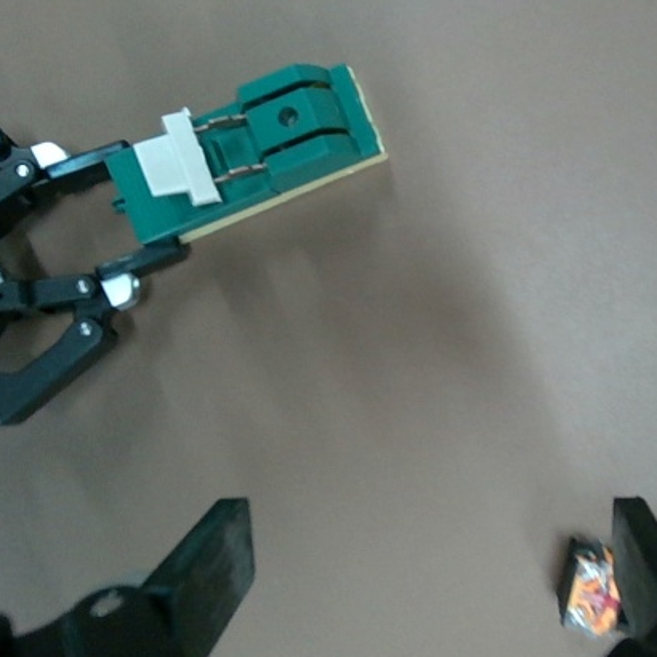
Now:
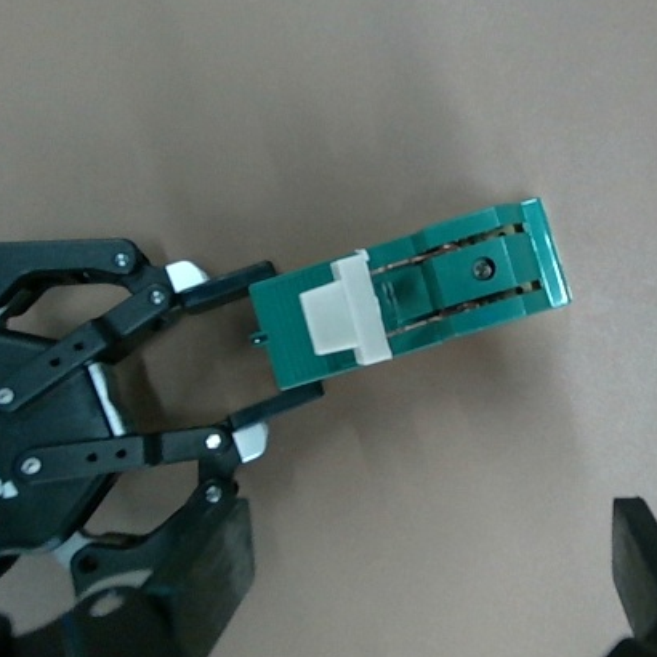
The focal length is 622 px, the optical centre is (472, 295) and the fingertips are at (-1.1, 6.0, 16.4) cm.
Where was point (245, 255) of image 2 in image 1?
[106, 140]
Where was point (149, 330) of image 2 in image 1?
[25, 205]
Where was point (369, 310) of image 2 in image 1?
[194, 157]
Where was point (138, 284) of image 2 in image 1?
[6, 161]
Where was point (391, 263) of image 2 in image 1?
[213, 119]
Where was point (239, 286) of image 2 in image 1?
[97, 160]
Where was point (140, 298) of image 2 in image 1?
[7, 172]
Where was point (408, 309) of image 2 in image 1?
[236, 161]
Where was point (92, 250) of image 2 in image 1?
out of view
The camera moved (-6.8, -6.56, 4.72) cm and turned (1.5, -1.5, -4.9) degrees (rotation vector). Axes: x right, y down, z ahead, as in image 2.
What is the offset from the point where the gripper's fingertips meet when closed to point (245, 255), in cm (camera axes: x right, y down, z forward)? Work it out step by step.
Match in image 1: (106, 140)
Lens distortion: small
Corrected for the turn = (106, 140) rotated by (-1.5, 1.5, 4.9) degrees = (143, 130)
Parallax in y = 130 - 255 = -125 px
Pixels from centre = 130 - 295 = -165 px
Depth = (focal length × move down - pixels from centre × move ahead) / parallax = (622 × (-6.56) - (-165) × 4.72) / (-125) = (-4080.32 - (-778.8)) / (-125) = -3301.52 / (-125) = 26.4 cm
Right of the camera = (x - centre x) × depth / focal length = (245 - 472) × 26.4 / 622 = -9.6 cm
Down from the camera = (y - centre y) × depth / focal length = (255 - 295) × 26.4 / 622 = -1.7 cm
From the fingertips = (right, down, depth) - fingertips = (-9.6, -1.7, 26.4) - (-1.1, 6.0, 16.4) = (-8.5, -7.7, 10.0) cm
Between the fingers? no
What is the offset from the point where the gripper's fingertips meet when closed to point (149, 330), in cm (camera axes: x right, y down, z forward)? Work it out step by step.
Match in image 1: (25, 205)
Lens distortion: small
Corrected for the turn = (25, 205) rotated by (-1.5, 1.5, 4.9) degrees = (59, 187)
Parallax in y = 187 - 330 = -143 px
Pixels from centre = 187 - 295 = -108 px
Depth = (focal length × move down - pixels from centre × move ahead) / parallax = (622 × (-6.56) - (-108) × 4.72) / (-143) = (-4080.32 - (-509.76)) / (-143) = -3570.56 / (-143) = 25.0 cm
Right of the camera = (x - centre x) × depth / focal length = (149 - 472) × 25.0 / 622 = -13.0 cm
Down from the camera = (y - centre y) × depth / focal length = (330 - 295) × 25.0 / 622 = 1.4 cm
From the fingertips = (right, down, depth) - fingertips = (-13.0, 1.4, 25.0) - (-1.1, 6.0, 16.4) = (-11.9, -4.6, 8.6) cm
Between the fingers? no
